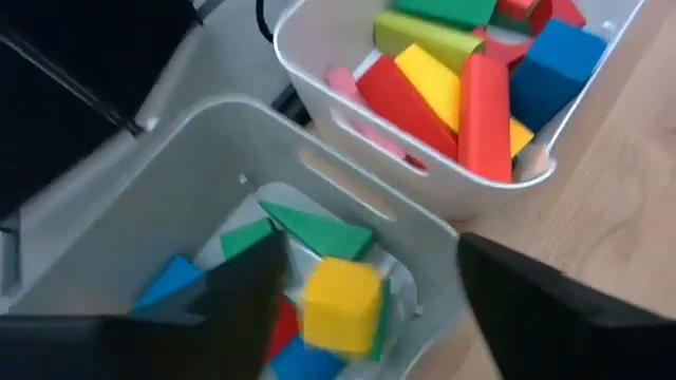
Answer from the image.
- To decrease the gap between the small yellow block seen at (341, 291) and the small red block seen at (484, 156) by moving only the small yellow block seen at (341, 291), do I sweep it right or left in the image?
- right
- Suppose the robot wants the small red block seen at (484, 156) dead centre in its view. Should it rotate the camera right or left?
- right
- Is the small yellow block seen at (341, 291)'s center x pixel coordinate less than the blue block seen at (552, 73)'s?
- yes
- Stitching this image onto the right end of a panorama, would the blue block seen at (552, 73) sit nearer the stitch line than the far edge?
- no
